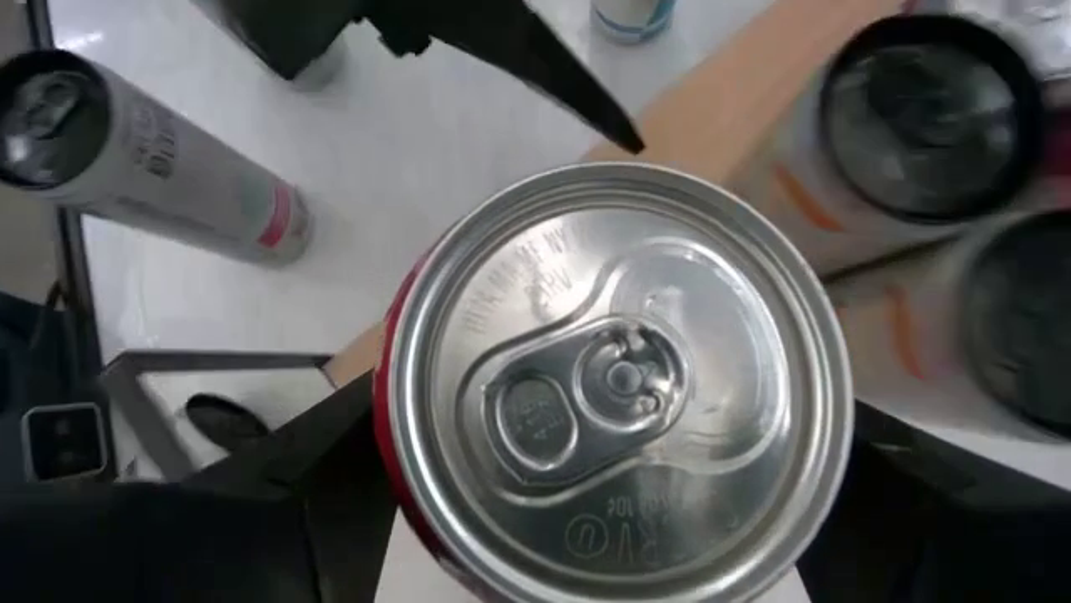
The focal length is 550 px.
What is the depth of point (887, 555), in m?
0.066
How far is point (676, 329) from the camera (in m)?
0.071
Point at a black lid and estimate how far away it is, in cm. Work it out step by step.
Location: (54, 92)
Edge pixels: (55, 51), (55, 185)
Span in pixels = 185 − 51 = 134 px
True span ≈ 5.1 cm
Depth = focal length × true span ÷ span in pixels = 550 × 5.1 ÷ 134 = 20.9 cm
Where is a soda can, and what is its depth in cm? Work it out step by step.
Location: (611, 386)
Edge pixels: (374, 381), (850, 381)
Span in pixels = 850 − 374 = 476 px
True span ≈ 6.1 cm
Depth = focal length × true span ÷ span in pixels = 550 × 6.1 ÷ 476 = 7.0 cm
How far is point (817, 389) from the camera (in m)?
0.069
